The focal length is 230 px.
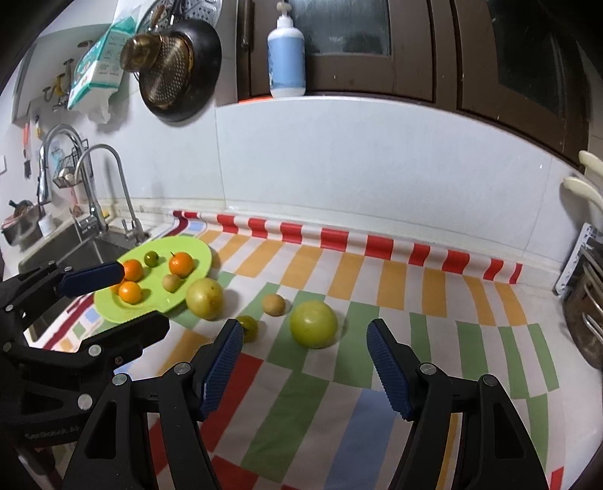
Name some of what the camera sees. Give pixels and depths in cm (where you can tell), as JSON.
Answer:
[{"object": "pan", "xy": [181, 68]}, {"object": "soap bottle", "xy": [286, 52]}, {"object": "sink", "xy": [75, 245]}, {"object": "faucet", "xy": [124, 183], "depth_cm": 38.0}, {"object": "large green fruit", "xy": [313, 324], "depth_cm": 21.8}, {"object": "striped cloth", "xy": [339, 286], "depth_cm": 31.8}]

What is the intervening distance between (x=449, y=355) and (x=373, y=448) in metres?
0.139

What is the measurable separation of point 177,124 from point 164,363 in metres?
0.442

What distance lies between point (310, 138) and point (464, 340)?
35.7cm

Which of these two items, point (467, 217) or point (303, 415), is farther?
point (467, 217)

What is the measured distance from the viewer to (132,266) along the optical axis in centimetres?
30.0

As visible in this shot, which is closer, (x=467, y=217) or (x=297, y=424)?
(x=297, y=424)

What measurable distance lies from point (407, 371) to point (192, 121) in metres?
0.495

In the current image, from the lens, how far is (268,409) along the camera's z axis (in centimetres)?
17.7

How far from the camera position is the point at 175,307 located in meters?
0.277

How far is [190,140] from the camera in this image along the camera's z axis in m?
0.384

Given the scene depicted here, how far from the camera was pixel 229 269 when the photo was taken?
0.351 meters

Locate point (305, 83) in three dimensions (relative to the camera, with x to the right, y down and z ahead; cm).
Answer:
(0.1, -29.0, 30.4)

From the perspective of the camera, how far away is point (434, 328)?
247 mm

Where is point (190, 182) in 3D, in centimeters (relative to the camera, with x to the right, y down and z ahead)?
(-25.0, -16.8, 44.2)

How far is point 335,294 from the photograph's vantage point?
0.997ft

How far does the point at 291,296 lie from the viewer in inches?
11.92

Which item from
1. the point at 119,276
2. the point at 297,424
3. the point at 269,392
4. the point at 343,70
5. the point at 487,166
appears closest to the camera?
the point at 119,276
